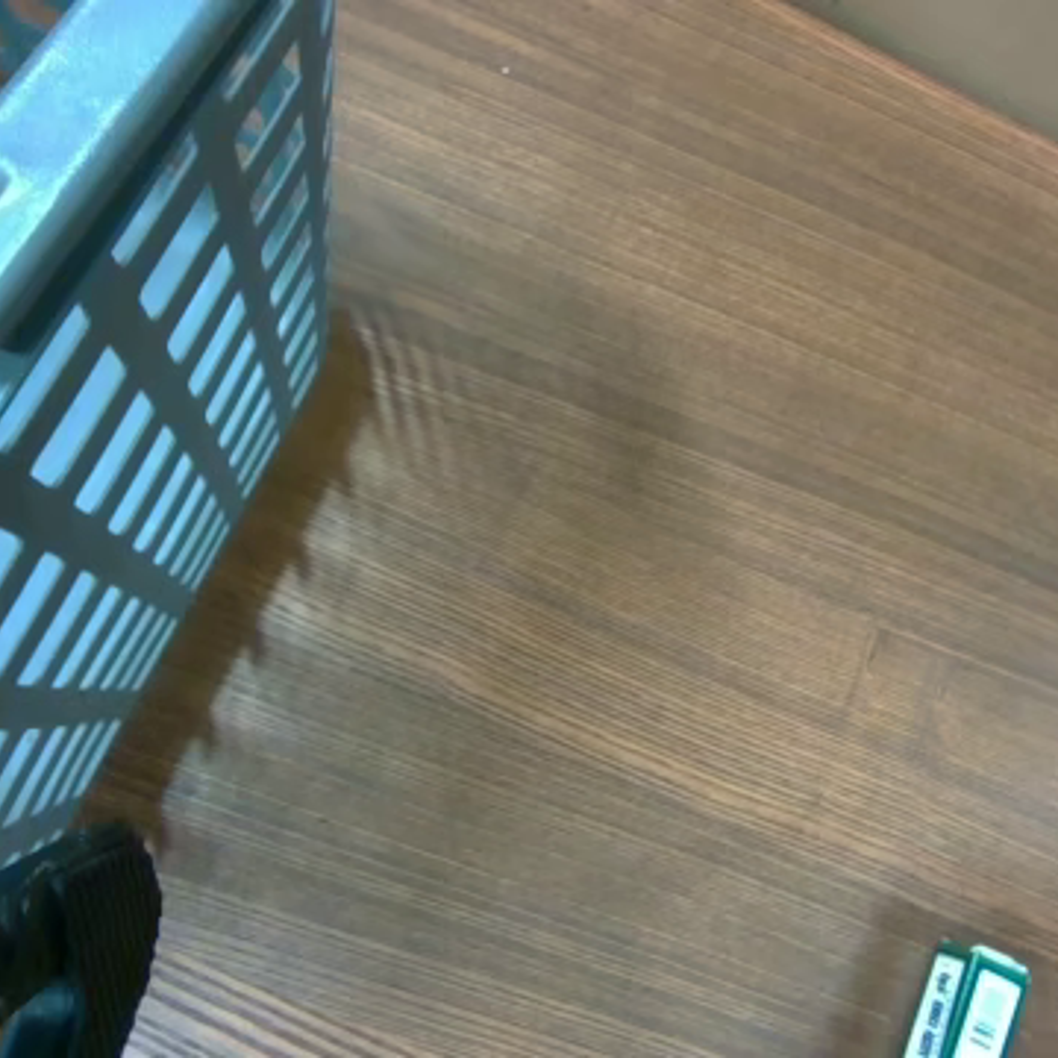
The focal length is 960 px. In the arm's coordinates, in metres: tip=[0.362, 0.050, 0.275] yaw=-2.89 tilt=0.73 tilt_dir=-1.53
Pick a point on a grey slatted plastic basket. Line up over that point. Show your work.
Grey slatted plastic basket: at (7, 265)
Where the gripper would land: (494, 800)
Error right in the image ≈ -0.069 m
Error up in the image ≈ 0.063 m
Image right, in the arm's axes = (cos(yaw), sin(yaw)) = (cos(-2.89), sin(-2.89)) = (-0.969, -0.249)
Image up, in the arm's axes = (-sin(yaw), cos(yaw)) = (0.249, -0.969)
Move = error right × image right + error up × image up = -0.069 × (-0.969, -0.249) + 0.063 × (0.249, -0.969) = (0.083, -0.044) m
Target = tip + move = (0.362, 0.050) + (0.083, -0.044) = (0.445, 0.006) m
Distance to move = √(0.083² + (-0.044)²) = 0.094 m
Lined up before moving (within 0.02 m)? 0.094 ≥ 0.02, so no
